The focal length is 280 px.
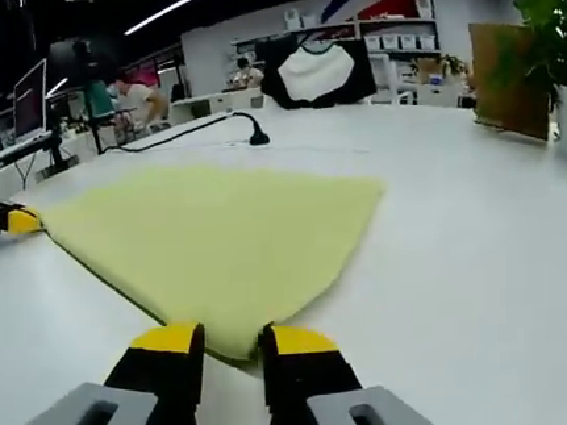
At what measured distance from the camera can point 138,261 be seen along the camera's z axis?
176 millimetres

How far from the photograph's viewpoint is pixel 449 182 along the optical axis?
0.877 feet

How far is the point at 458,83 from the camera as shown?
86.51 inches

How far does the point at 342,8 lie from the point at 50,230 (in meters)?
5.565

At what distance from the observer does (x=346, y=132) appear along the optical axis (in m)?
0.518

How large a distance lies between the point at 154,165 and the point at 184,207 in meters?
0.257

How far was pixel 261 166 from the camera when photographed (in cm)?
36.9

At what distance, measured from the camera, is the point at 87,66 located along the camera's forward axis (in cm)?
144.3

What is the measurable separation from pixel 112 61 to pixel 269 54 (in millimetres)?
1478

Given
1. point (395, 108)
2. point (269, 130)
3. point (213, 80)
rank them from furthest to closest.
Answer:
point (213, 80) → point (395, 108) → point (269, 130)

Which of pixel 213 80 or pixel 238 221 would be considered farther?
pixel 213 80

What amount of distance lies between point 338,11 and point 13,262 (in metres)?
5.635

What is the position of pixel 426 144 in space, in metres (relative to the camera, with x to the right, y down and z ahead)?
(0.239, -0.106, 0.403)

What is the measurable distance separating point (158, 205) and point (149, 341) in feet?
0.686

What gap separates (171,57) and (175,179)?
7.032 metres

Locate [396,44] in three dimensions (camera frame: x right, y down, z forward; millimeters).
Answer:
(2022, -2713, 3741)

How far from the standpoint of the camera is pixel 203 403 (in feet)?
0.310

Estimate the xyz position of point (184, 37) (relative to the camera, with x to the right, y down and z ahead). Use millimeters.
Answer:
(-2214, -4238, 5412)

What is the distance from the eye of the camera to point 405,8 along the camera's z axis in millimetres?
3484

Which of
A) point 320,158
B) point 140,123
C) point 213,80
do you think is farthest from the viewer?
point 213,80

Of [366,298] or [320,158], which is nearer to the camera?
[366,298]

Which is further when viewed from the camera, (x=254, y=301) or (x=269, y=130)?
(x=269, y=130)

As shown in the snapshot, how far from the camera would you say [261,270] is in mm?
162
